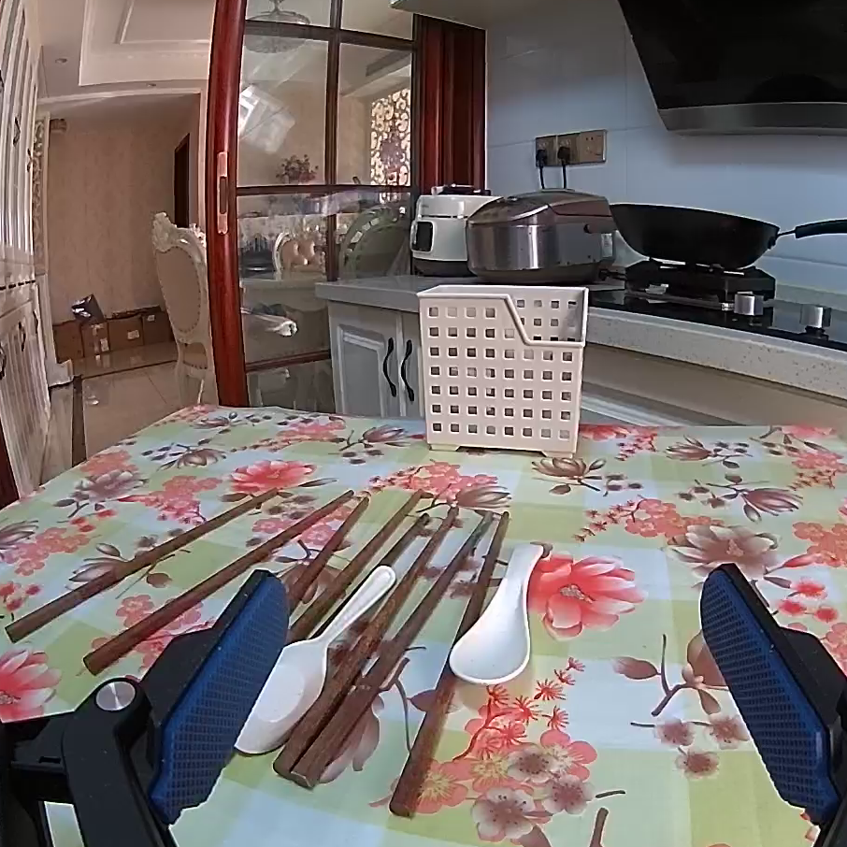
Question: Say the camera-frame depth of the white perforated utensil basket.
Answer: It's roughly 19.5 inches from the lens.

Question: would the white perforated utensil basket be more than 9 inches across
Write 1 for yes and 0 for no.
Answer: 0

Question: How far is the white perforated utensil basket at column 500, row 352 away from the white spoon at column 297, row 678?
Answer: Around 13.2 inches.

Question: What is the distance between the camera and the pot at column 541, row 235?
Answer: I'd say 45.5 inches.

